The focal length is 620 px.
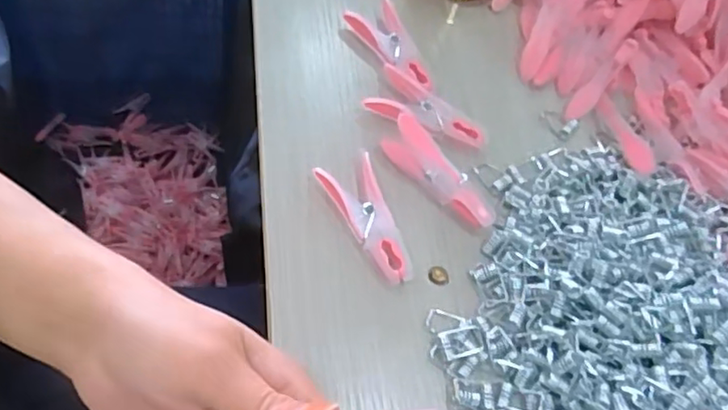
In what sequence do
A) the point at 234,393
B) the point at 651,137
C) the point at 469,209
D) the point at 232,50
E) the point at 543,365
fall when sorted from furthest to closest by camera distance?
the point at 232,50 → the point at 651,137 → the point at 469,209 → the point at 543,365 → the point at 234,393

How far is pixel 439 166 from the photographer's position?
36.0 cm

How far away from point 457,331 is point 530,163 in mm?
126

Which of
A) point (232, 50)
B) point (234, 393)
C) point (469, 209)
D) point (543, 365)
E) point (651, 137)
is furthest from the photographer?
point (232, 50)

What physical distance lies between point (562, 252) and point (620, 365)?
66 mm

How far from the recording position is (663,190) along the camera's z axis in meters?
0.381

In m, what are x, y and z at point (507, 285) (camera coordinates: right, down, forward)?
(0.079, 0.044, 0.346)

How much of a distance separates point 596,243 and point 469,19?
19.5 cm

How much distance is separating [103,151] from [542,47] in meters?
0.920

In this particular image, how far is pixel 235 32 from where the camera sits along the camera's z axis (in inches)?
45.14

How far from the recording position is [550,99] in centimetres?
43.0

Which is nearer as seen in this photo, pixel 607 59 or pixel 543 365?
pixel 543 365

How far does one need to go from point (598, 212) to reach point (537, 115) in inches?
3.37

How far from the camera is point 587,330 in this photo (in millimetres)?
324

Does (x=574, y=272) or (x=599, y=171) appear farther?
(x=599, y=171)

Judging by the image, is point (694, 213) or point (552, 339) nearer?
point (552, 339)

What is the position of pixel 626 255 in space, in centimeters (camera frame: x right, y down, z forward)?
(14.2, 2.7, 34.6)

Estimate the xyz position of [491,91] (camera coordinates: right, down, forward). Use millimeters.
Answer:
(87, -78, 436)

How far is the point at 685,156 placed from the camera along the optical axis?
40.1 cm

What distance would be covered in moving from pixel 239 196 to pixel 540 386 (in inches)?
23.70

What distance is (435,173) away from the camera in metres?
0.362

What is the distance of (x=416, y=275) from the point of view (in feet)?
1.131

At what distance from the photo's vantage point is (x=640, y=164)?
0.403 meters
